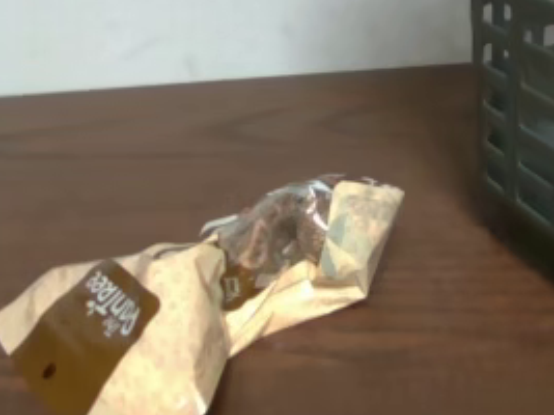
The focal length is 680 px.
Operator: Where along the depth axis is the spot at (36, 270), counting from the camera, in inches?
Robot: 15.7 in
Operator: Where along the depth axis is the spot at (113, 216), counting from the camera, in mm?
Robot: 440 mm
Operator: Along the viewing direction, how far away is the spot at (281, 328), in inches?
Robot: 13.6 in
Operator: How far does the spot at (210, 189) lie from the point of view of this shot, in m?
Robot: 0.461 m
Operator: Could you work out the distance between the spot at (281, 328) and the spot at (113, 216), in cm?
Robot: 15.3 cm
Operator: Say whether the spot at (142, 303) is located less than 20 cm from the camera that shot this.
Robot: No
